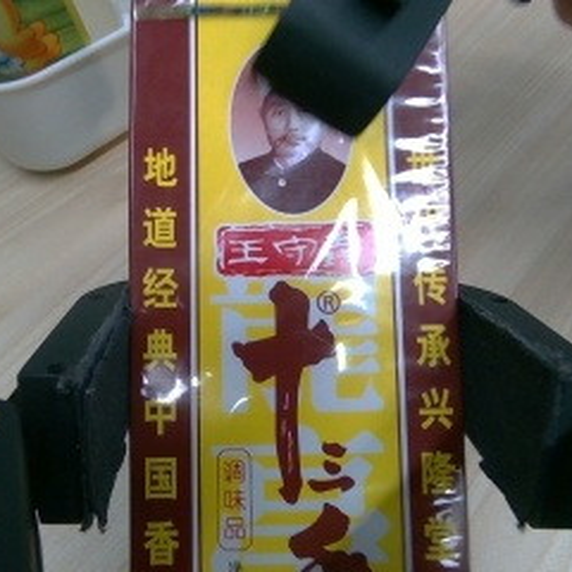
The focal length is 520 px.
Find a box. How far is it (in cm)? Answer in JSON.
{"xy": [296, 418], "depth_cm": 8.2}
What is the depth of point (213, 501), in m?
0.081
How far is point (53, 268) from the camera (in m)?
0.196
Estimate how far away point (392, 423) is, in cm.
8.2
